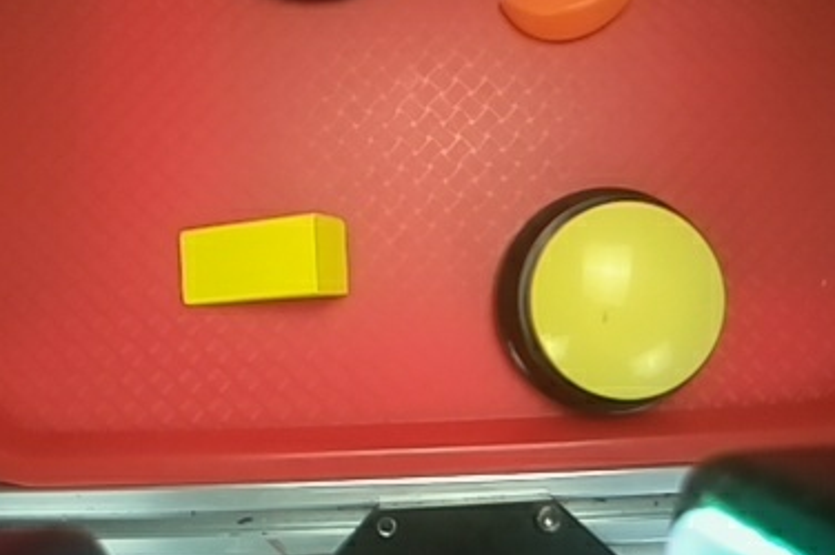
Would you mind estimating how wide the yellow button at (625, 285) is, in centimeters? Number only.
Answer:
7.0
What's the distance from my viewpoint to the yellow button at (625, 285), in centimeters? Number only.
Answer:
25.8
